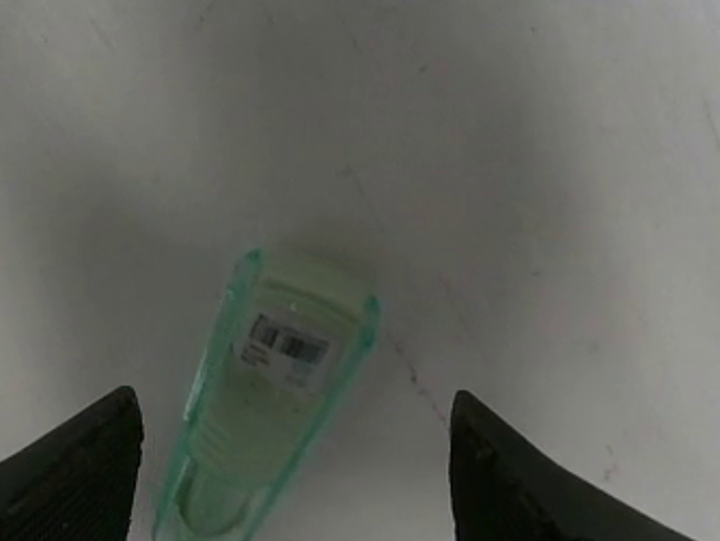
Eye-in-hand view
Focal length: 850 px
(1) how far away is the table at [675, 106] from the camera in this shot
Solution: The table at [675, 106] is at a depth of 12.9 cm.
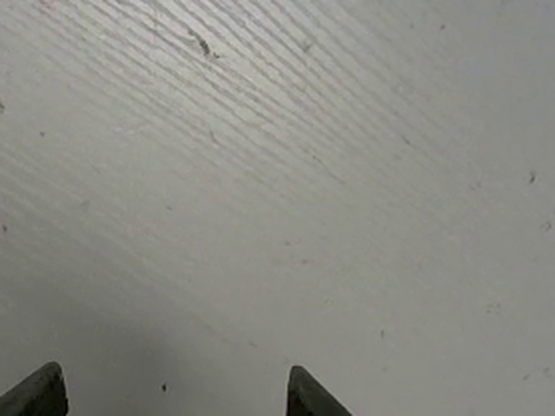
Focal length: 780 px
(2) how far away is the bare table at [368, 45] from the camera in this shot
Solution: The bare table at [368, 45] is at a depth of 24.1 cm.
